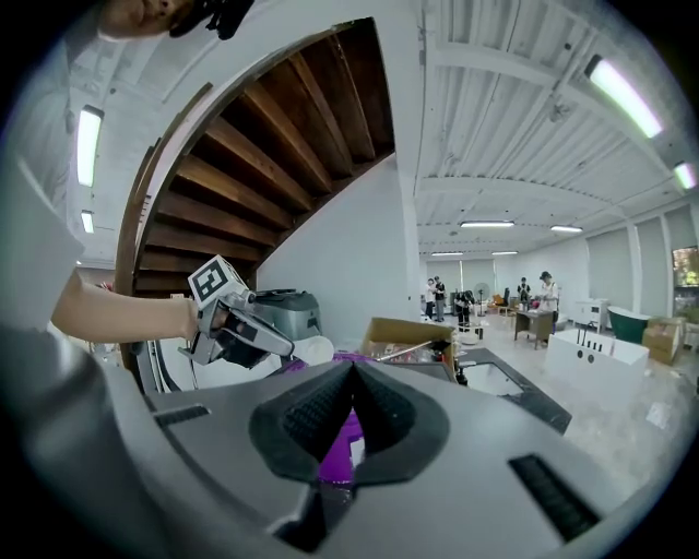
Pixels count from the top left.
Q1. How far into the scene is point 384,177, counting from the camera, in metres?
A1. 1.507 m.

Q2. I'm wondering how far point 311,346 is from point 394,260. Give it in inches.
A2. 53.4 in.

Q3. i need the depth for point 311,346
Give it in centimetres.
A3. 23.6 cm.

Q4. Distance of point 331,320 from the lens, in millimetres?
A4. 1586 mm.

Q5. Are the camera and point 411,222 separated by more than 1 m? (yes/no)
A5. Yes.

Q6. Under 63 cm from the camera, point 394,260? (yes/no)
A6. No.

